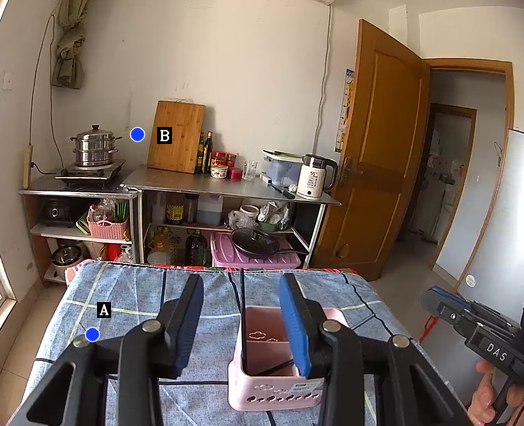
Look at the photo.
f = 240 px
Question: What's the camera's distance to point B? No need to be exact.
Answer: 1309 mm

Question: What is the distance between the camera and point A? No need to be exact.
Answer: 297 mm

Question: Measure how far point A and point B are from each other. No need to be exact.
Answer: 1330 mm

